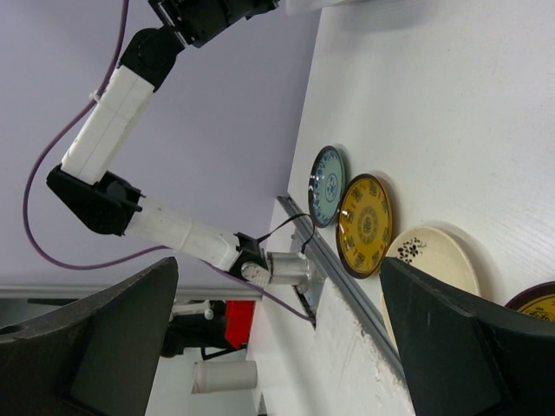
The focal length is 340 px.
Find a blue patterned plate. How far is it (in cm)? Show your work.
Position in the image: (326, 184)
Endpoints: (320, 227), (332, 147)
Apparent span = √((332 - 320)² + (227 - 147)²) = 81 px
Actual span ≈ 14.8 cm
Depth = focal length × actual span / apparent span = 340 × 14.8 / 81 = 62.1 cm
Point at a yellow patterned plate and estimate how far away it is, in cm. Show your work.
Position in the image: (362, 231)
Endpoints: (363, 174), (363, 277)
Apparent span = 277 - 174 = 103 px
Actual span ≈ 14.8 cm
Depth = focal length × actual span / apparent span = 340 × 14.8 / 103 = 48.9 cm
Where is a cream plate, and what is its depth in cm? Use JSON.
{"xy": [425, 247], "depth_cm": 37.5}
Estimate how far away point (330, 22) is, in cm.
69.9
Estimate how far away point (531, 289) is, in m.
0.250
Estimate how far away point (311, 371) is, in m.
0.642
